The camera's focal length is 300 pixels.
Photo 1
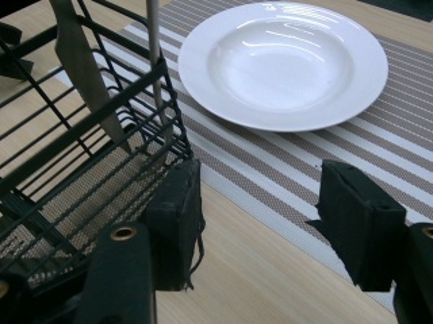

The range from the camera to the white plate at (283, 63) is 330 millimetres.
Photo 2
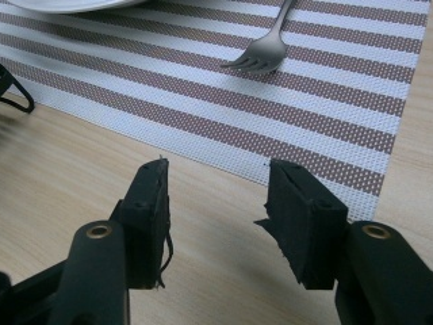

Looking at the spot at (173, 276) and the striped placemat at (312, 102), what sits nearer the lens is the spot at (173, 276).
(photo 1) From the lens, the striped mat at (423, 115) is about 281 millimetres away.
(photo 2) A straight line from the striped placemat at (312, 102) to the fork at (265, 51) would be 44 millimetres long.
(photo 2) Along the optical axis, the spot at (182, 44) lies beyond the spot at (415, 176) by 62 millimetres.
